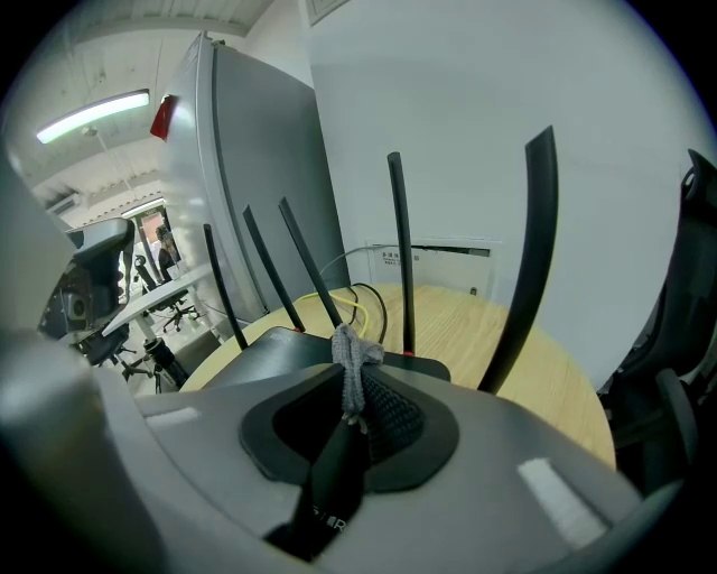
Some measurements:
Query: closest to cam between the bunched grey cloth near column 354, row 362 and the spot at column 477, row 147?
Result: The bunched grey cloth near column 354, row 362
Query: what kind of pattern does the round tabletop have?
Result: light wood grain
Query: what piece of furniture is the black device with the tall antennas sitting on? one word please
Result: table
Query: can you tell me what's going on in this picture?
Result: a fisheye view from a gripper in an office, holding a bit of grey fabric in front of a black router with upright antennas on a round table by a white wall.
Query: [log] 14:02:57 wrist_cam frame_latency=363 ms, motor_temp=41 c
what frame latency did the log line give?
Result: 363 ms
